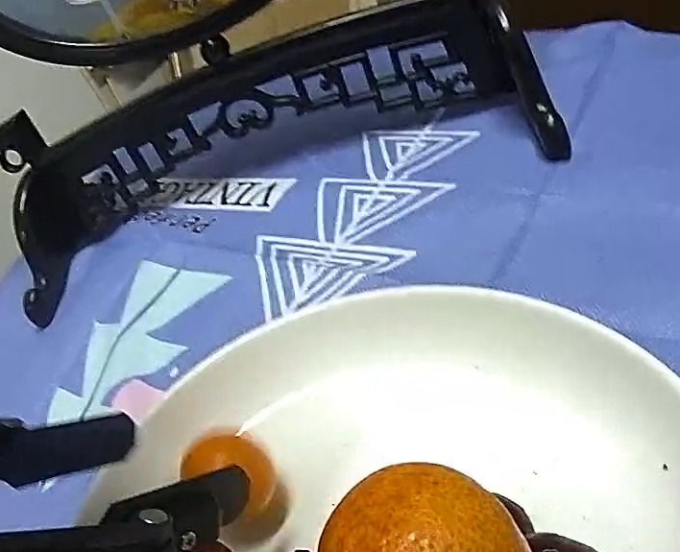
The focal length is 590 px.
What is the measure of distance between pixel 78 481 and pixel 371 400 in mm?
167

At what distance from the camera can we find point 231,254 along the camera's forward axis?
0.358 metres

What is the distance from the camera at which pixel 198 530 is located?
144 mm

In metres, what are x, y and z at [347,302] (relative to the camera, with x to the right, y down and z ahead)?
(0.003, 0.011, 0.238)

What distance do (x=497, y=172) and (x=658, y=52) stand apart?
0.646 feet

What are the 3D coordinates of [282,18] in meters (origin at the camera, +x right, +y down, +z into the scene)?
(-0.134, -0.551, 1.172)

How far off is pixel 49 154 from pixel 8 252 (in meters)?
0.950

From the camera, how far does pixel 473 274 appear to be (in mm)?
279

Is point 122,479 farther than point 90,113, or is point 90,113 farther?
point 90,113

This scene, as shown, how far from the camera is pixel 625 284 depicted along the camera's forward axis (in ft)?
0.796

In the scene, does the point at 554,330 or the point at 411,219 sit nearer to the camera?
the point at 554,330

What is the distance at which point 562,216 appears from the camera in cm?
29.0

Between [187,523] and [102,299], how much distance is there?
279 mm

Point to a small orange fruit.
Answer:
(217, 453)

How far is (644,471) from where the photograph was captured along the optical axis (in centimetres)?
16.7

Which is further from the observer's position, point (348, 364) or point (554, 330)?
point (348, 364)

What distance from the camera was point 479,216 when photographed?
310mm

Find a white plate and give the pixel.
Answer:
(521,378)

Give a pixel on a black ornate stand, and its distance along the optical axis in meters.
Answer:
(318, 48), 0.363 meters

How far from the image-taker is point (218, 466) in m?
0.192
